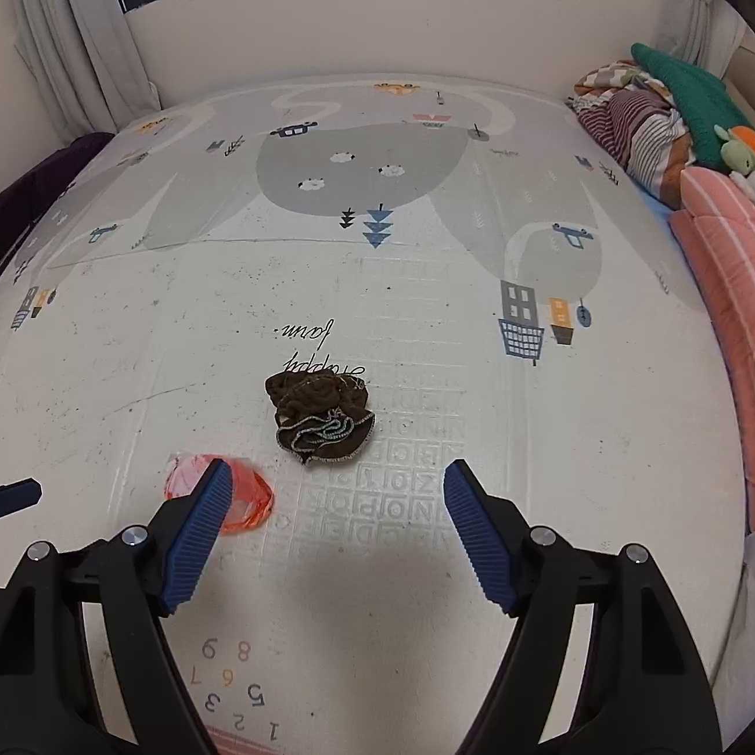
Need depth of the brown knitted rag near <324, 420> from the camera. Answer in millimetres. 285 mm
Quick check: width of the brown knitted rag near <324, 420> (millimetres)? 81 mm
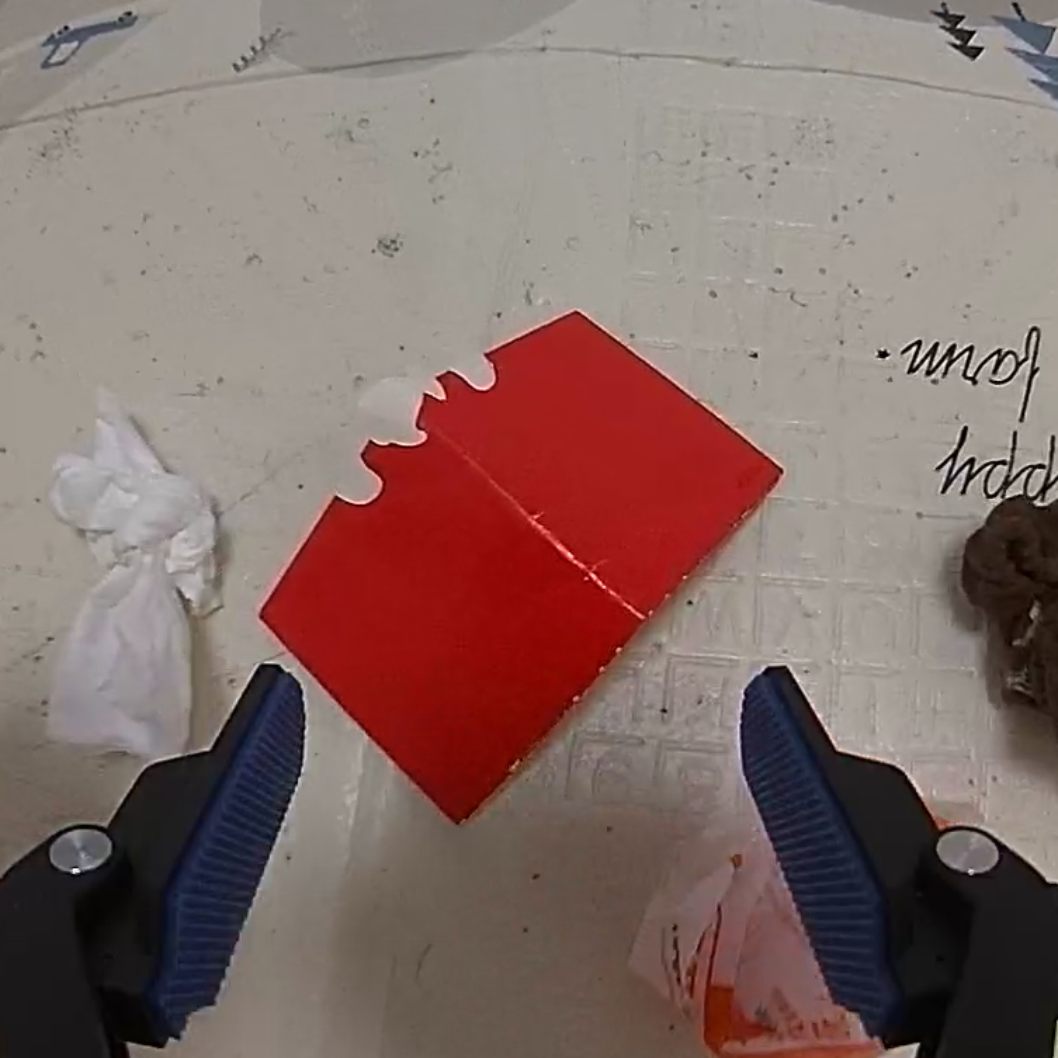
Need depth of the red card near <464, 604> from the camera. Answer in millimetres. 225 mm
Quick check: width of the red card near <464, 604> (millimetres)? 79 mm
